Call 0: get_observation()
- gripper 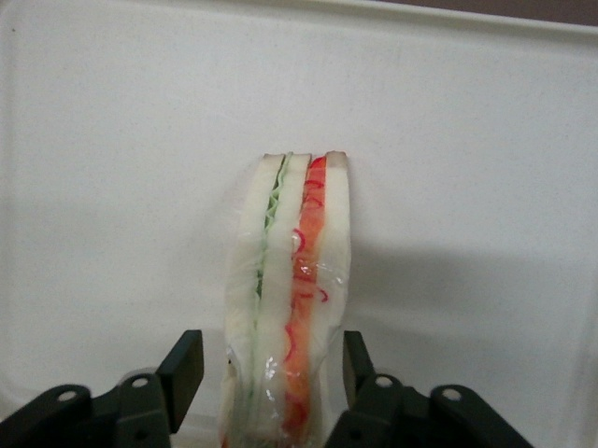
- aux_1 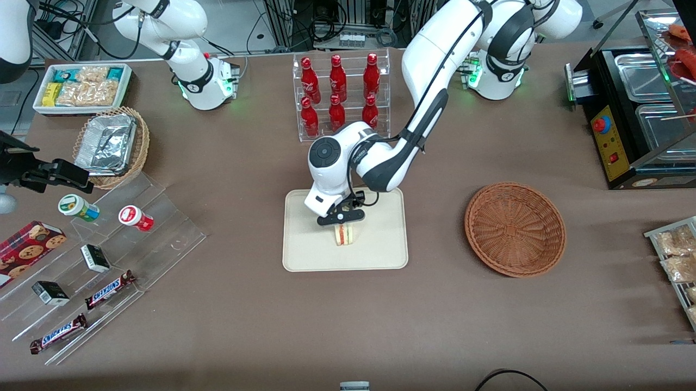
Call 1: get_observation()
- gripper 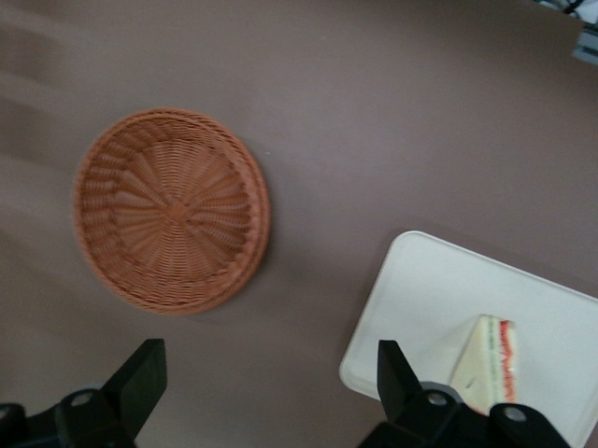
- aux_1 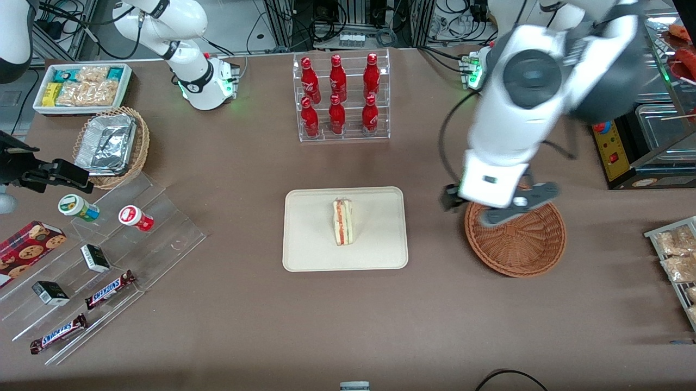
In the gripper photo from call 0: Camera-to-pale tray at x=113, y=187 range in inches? ~8 inches
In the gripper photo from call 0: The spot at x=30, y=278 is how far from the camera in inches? ~9 inches
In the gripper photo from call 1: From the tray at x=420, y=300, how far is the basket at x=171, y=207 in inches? ~16 inches
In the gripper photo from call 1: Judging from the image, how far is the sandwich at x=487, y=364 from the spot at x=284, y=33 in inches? ~22 inches
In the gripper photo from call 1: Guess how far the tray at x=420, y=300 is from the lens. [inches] ~21 inches
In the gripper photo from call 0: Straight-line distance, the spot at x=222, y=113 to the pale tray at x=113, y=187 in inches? ~3 inches
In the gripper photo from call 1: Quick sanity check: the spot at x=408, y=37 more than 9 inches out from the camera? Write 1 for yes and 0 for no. 1
